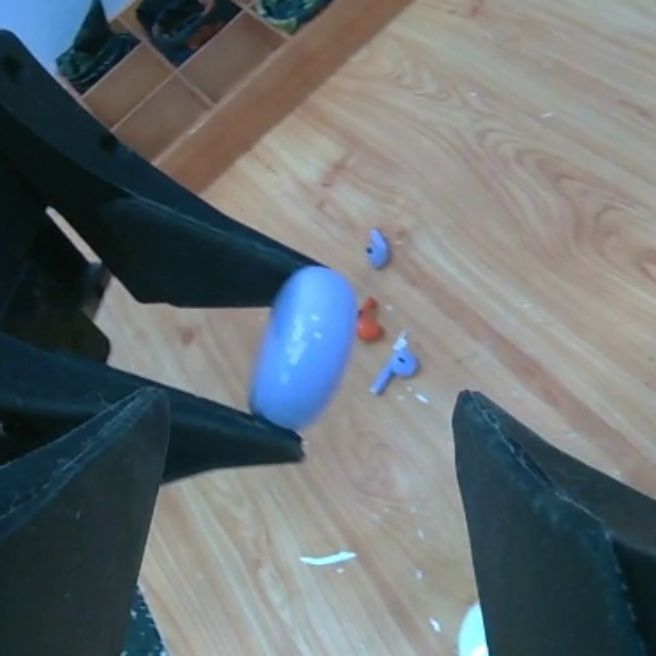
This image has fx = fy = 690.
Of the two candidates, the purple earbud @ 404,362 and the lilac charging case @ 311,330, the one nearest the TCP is the lilac charging case.
